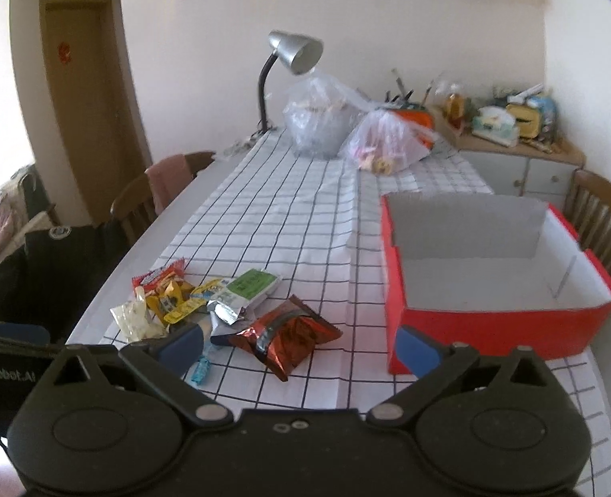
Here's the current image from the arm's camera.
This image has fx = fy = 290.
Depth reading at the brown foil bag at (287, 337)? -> Maybe 29.2 cm.
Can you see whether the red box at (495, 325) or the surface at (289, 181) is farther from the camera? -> The surface at (289, 181) is farther.
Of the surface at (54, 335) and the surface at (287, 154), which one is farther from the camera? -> The surface at (287, 154), it's more distant.
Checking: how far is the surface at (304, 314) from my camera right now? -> Its depth is about 30.9 cm.
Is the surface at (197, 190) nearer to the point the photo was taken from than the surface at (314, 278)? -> No
